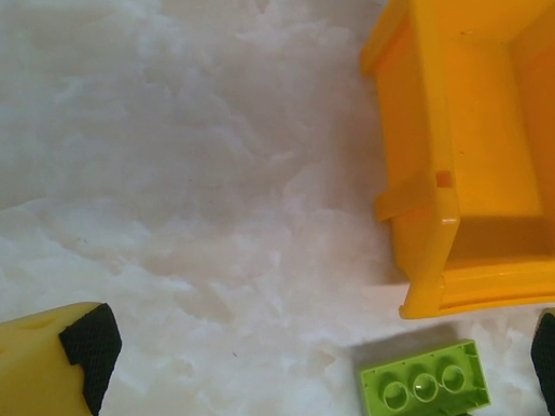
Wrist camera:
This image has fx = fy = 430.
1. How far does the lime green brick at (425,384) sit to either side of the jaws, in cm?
5.1 centimeters to the right
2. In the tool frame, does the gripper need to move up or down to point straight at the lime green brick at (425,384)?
down
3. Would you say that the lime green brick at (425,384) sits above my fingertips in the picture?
no
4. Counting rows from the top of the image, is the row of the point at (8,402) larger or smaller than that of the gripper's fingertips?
larger
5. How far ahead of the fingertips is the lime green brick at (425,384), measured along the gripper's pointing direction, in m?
0.073 meters
